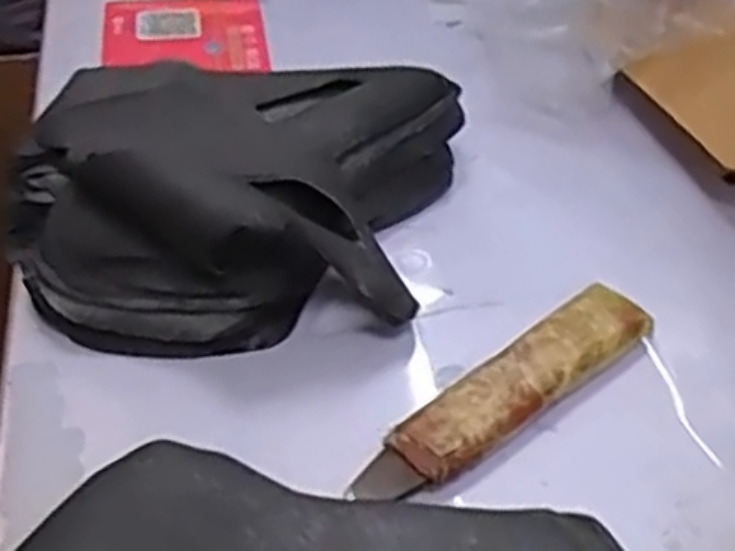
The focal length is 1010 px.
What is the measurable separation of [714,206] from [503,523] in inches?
11.78

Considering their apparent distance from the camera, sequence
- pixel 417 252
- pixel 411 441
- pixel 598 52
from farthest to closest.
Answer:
pixel 598 52 > pixel 417 252 > pixel 411 441

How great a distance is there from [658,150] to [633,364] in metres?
0.193

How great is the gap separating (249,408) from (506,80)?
1.078ft

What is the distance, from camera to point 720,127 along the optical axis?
23.99 inches

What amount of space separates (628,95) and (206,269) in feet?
1.096

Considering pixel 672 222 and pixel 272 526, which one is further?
pixel 672 222

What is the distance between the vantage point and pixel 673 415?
511mm

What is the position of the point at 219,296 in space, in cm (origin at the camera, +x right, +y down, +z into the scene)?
(-7.2, 1.0, 49.5)

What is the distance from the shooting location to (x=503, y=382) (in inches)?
19.26

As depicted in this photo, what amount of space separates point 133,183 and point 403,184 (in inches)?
6.73

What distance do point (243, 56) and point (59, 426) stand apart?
0.354m

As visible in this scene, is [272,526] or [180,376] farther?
[180,376]

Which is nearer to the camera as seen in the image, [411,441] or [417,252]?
[411,441]

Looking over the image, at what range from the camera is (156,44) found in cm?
75.2

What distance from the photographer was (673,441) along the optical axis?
499 mm

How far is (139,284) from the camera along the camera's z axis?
1.639 feet

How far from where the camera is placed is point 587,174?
0.653m

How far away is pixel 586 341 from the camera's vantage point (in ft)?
1.681

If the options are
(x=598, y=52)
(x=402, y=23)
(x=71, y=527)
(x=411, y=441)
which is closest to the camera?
(x=71, y=527)

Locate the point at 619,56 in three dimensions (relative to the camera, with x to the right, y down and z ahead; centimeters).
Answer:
(16.9, -14.7, 67.7)

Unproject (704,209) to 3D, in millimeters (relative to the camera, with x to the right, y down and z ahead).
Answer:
(209, -42, 637)

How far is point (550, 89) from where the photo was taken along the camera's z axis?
70.0cm
